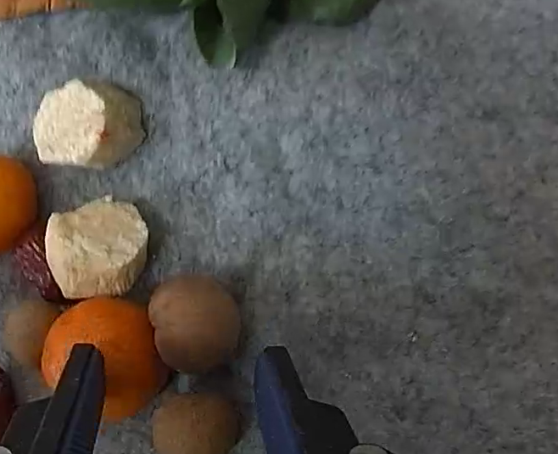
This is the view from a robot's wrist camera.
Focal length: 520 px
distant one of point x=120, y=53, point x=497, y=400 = point x=120, y=53
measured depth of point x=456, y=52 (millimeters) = 138
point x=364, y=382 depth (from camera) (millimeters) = 133
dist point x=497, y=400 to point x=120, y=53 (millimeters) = 155
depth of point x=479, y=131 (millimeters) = 134
